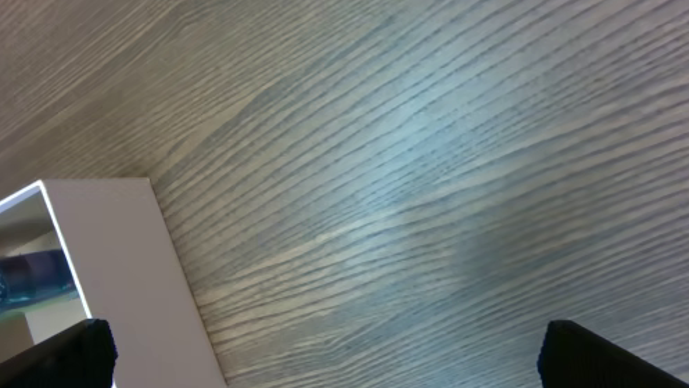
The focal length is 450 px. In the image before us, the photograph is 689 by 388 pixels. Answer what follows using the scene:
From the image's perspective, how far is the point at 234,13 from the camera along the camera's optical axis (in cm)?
34.9

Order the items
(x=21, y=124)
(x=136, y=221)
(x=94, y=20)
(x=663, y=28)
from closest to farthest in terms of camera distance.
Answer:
1. (x=663, y=28)
2. (x=136, y=221)
3. (x=94, y=20)
4. (x=21, y=124)

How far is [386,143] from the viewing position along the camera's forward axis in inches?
12.67

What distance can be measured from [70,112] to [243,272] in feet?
0.72

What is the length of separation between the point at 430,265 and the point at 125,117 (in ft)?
0.92

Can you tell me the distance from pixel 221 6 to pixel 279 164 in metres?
0.14

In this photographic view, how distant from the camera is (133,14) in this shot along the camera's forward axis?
14.66 inches

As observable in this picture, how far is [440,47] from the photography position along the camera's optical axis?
310 millimetres

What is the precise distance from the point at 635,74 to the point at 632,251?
109mm

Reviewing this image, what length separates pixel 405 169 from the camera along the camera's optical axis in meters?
0.32

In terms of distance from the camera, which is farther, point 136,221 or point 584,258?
point 136,221

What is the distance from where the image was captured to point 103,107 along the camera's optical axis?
15.08 inches

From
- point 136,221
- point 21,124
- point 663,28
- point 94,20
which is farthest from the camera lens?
point 21,124

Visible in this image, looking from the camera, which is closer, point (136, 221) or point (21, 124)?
point (136, 221)

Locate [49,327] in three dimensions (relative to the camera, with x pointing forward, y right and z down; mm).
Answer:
(404, -275, 125)

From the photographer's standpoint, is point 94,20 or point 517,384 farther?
point 94,20

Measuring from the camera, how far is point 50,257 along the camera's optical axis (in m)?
0.35

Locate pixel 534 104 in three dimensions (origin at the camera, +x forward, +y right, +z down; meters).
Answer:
(0.297, 0.123, -0.058)

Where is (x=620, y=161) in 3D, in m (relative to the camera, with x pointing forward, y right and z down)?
(0.286, 0.170, -0.020)

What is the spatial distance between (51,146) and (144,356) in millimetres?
232

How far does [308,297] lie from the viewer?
340 millimetres

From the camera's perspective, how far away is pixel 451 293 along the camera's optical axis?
31.4cm

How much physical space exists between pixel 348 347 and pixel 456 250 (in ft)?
0.35
